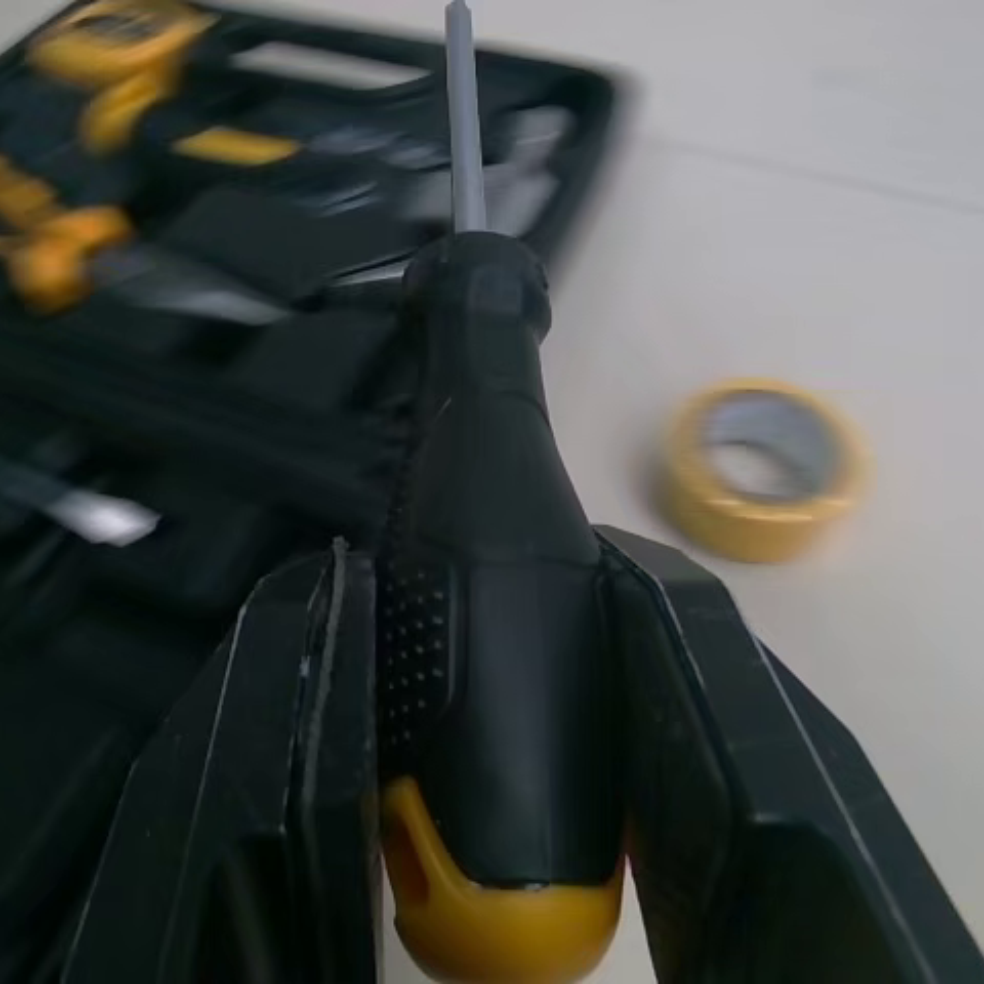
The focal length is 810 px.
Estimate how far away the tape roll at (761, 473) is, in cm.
20.2
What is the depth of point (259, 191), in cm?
25.5
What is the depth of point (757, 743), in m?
0.058
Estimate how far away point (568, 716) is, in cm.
7.1
